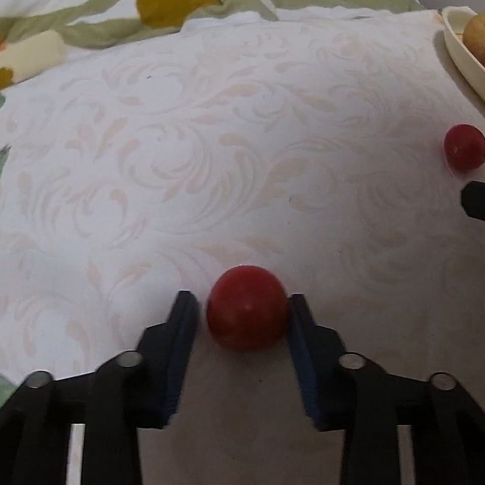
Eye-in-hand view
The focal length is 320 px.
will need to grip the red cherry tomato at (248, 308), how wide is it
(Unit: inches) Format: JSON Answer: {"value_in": 1.1}
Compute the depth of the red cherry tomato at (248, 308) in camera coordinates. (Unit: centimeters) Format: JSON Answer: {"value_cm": 10.3}
